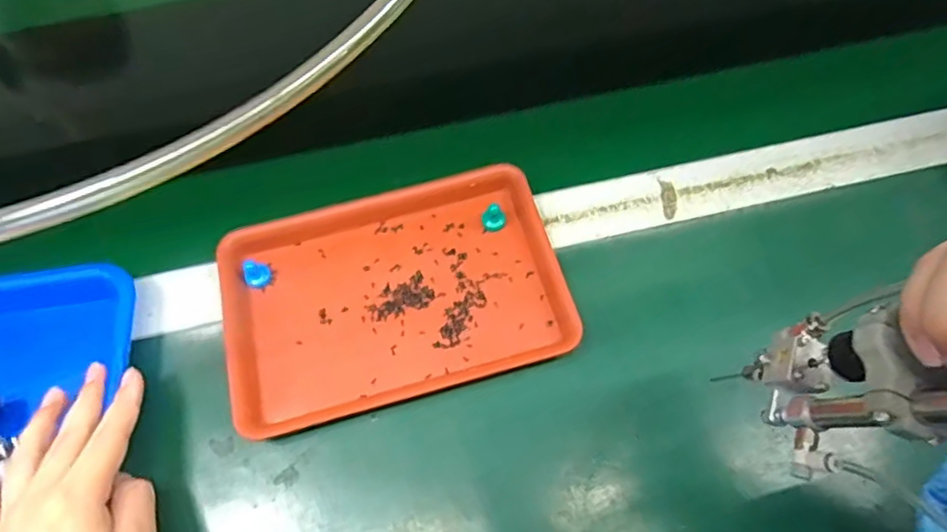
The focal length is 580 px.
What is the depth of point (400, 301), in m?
0.41
